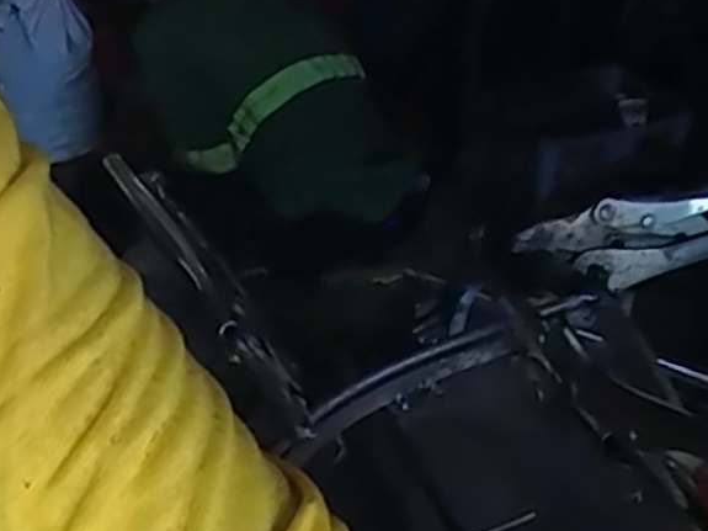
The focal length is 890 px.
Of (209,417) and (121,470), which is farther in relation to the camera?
(209,417)

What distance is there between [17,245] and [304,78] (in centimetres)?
127.0

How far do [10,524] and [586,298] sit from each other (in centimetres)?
23.4

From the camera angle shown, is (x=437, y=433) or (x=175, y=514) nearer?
(x=175, y=514)

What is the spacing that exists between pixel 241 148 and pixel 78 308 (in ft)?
4.372

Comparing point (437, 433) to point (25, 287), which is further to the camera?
point (437, 433)

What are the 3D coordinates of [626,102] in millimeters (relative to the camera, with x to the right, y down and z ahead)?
(640, -382, 2070)

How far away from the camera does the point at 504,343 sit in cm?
35.7

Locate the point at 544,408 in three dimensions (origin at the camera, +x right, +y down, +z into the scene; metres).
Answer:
(0.074, 0.055, 0.339)

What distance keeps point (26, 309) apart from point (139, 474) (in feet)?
0.168

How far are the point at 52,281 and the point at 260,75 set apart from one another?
52.58 inches

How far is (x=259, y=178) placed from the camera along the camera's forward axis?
5.307 feet

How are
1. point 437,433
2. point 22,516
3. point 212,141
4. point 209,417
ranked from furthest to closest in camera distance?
point 212,141
point 437,433
point 209,417
point 22,516

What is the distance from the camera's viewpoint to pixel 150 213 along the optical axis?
1.324 ft

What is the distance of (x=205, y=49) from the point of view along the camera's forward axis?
155.8 centimetres

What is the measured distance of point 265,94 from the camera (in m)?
1.499

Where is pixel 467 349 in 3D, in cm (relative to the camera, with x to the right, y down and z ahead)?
(4.5, 3.3, 35.2)

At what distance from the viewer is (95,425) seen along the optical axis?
0.230 m

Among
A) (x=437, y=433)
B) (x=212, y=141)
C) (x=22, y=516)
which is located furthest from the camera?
(x=212, y=141)

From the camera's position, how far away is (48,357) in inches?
9.16

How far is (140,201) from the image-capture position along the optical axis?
0.406 m

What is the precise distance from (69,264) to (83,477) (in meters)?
0.058

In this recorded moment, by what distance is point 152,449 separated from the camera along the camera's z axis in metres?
0.237
